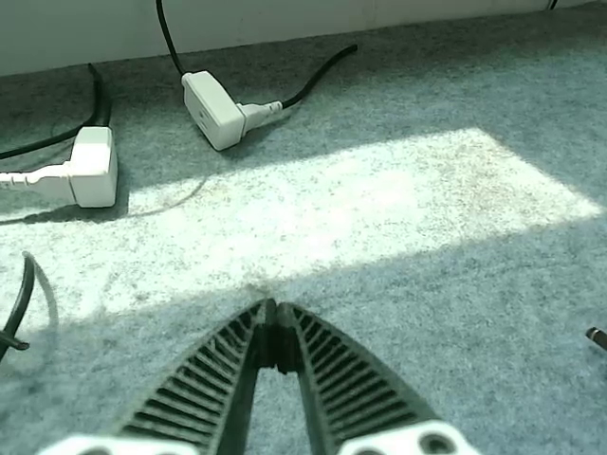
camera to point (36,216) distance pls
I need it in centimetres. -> 26.2
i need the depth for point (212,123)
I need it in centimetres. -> 28.5
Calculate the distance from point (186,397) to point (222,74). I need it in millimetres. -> 337
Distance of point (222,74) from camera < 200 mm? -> No.
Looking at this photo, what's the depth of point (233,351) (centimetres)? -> 10.5
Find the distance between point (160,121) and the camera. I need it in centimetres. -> 32.8
